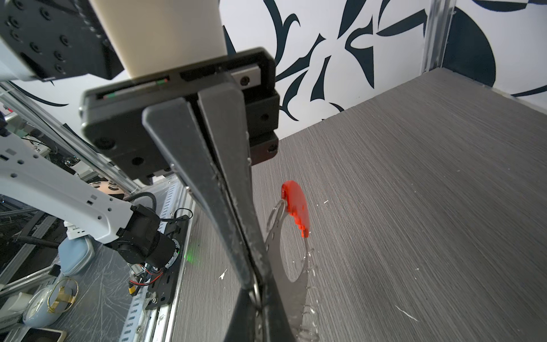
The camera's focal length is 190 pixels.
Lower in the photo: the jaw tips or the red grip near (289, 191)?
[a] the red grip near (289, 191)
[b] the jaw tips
b
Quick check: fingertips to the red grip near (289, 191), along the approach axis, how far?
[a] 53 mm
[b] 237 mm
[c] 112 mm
a
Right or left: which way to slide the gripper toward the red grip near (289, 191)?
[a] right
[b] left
a
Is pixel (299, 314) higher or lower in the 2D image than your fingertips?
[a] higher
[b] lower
b
